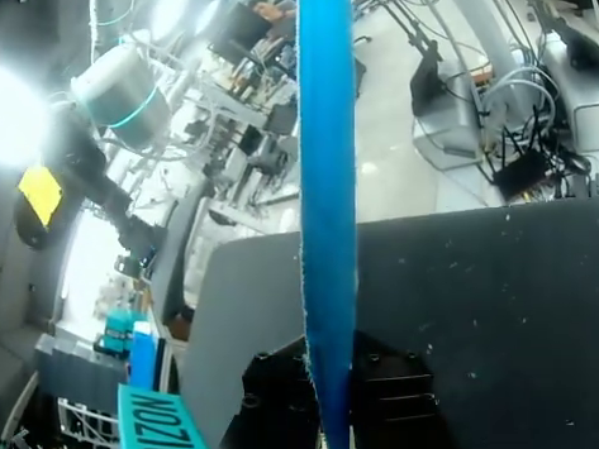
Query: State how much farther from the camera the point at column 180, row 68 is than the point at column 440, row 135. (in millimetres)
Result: approximately 687 mm
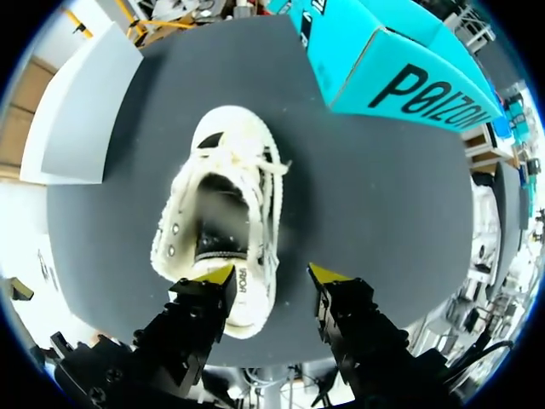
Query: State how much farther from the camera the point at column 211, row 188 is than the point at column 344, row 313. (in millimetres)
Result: approximately 82 mm
